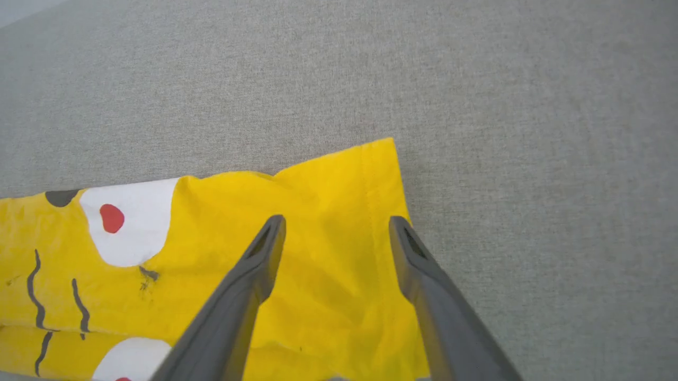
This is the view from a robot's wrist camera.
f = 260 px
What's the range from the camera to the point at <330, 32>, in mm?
193 mm

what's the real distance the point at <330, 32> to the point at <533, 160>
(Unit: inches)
6.3 in

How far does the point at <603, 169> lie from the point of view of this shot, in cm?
13.6 cm

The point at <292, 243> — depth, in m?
0.140 m

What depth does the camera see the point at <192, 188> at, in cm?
16.3 cm

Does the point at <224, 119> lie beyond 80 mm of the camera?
yes

